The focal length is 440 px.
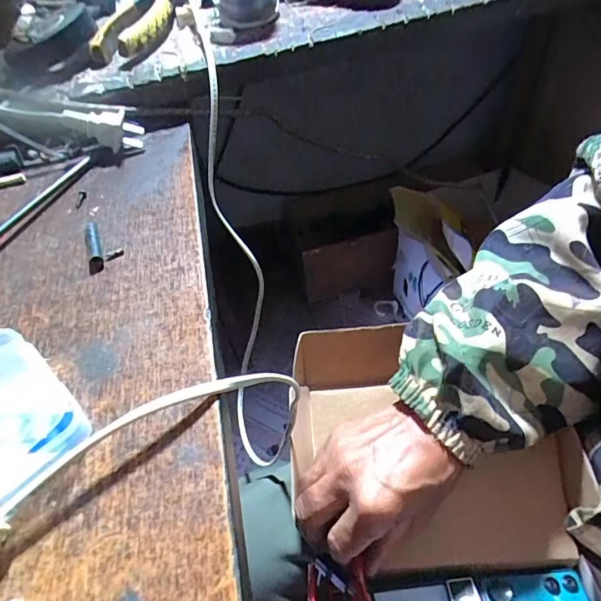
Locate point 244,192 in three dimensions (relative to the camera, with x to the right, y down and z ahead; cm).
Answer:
(-16.3, -31.1, 127.3)

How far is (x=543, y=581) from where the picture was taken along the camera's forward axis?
1.090ft

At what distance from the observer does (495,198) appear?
1.072 m

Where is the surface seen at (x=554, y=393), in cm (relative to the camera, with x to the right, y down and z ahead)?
(17.8, 6.5, 31.0)

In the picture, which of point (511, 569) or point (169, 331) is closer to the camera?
point (169, 331)

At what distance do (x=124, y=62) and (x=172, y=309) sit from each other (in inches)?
9.98

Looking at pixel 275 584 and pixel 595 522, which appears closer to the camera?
pixel 595 522

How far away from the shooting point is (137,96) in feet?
1.124

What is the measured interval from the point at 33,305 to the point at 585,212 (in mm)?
359

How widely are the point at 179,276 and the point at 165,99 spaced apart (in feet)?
0.606

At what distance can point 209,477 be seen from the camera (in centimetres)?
17.7

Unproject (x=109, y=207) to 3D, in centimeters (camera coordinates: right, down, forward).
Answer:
(-12.8, -6.2, 29.5)

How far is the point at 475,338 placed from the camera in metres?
0.299

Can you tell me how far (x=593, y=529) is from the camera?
25.0 centimetres

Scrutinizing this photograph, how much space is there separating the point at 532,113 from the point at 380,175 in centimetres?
49.3

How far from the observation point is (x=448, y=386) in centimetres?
29.8

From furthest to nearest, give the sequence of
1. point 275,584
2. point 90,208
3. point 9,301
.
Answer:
point 275,584
point 90,208
point 9,301

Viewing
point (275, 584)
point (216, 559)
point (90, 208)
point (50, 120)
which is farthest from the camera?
point (275, 584)

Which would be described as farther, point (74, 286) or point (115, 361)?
point (74, 286)

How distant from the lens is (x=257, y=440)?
1.037m

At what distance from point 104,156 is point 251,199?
99.1 cm

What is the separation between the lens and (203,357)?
0.213 m

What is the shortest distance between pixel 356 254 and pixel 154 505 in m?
1.084
